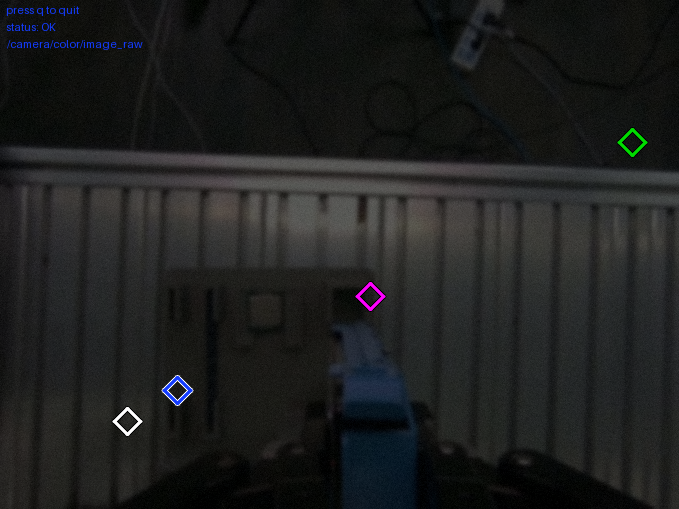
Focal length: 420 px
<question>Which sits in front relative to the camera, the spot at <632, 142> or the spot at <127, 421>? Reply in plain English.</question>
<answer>Between the spot at <632, 142> and the spot at <127, 421>, the lens is nearest to the spot at <127, 421>.</answer>
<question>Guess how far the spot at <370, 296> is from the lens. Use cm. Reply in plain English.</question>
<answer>Seen from the camera, the spot at <370, 296> lies at a depth of 41.9 cm.</answer>
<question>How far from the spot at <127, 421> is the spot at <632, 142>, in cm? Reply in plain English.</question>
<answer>The vector from the spot at <632, 142> to the spot at <127, 421> has a length of 153.2 cm.</answer>
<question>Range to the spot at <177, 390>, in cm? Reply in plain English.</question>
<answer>In this image, the depth of the spot at <177, 390> is roughly 41.4 cm.</answer>
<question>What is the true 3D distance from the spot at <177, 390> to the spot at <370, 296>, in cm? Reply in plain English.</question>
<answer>The direct distance between the spot at <177, 390> and the spot at <370, 296> works out to 21.2 cm.</answer>
